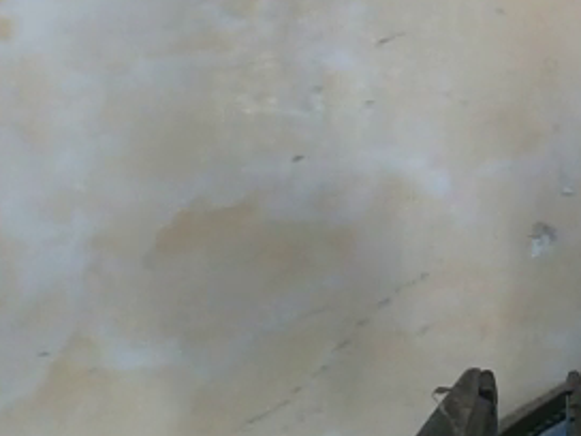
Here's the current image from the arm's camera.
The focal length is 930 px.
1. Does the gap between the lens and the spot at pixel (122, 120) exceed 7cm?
yes
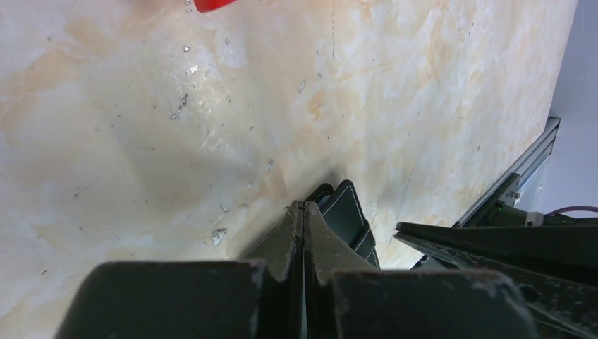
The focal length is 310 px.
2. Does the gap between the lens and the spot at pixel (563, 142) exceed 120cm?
no
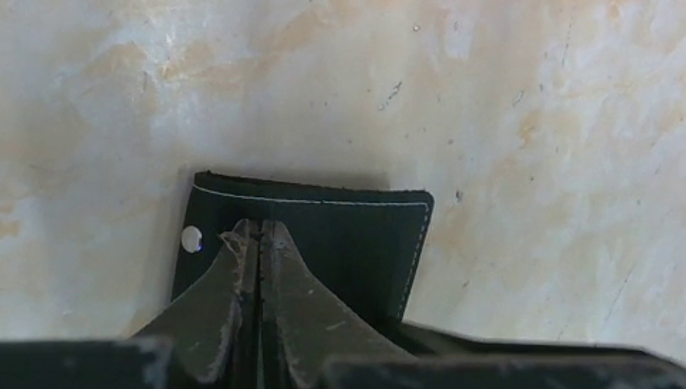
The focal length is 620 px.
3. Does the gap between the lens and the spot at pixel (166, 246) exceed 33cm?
no
